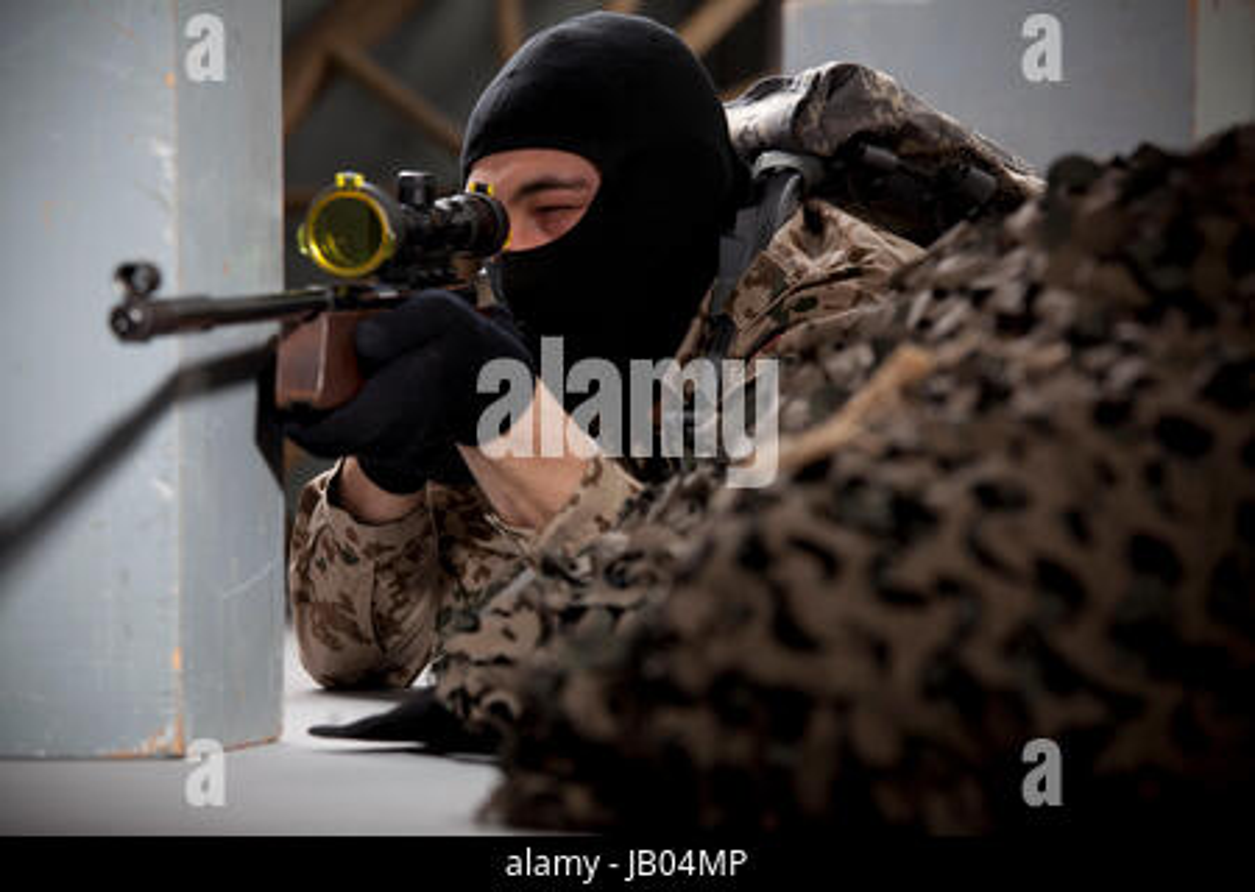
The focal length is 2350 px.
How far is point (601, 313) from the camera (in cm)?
192.1
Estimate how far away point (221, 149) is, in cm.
156.4
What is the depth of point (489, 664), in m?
1.547
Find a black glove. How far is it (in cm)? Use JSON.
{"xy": [414, 391], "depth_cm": 156.3}
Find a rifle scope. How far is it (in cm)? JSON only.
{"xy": [397, 224], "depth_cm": 155.1}
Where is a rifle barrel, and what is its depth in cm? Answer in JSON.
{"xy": [230, 310], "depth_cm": 143.8}
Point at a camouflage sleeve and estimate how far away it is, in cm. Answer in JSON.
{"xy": [363, 592], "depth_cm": 194.5}
